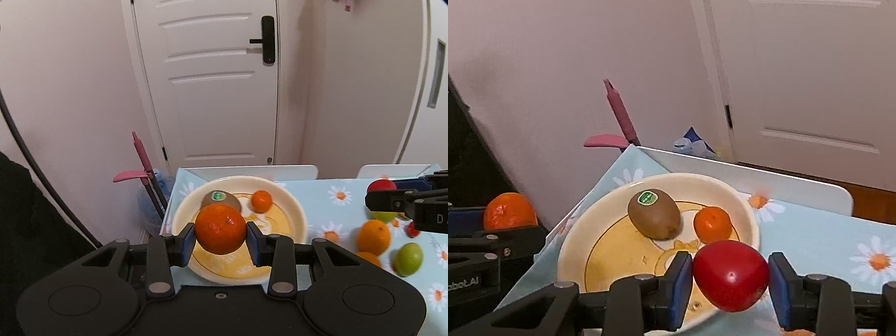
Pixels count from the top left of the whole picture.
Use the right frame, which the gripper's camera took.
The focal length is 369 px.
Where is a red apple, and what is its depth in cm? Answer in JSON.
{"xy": [731, 276], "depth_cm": 12.8}
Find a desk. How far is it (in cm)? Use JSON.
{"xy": [821, 236], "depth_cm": 35.7}
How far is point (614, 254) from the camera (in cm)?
37.2
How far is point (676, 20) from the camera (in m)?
1.203
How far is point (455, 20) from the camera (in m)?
0.546
